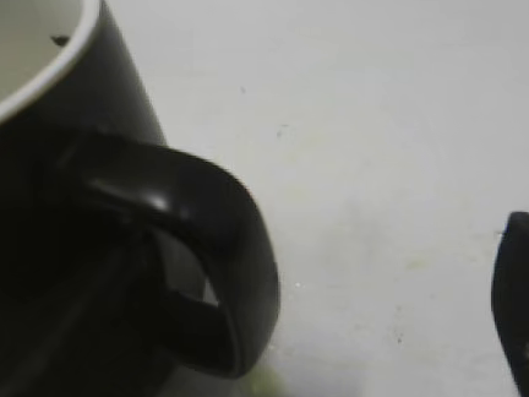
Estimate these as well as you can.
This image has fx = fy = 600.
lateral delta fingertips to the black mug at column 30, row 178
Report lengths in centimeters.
left by 4.6
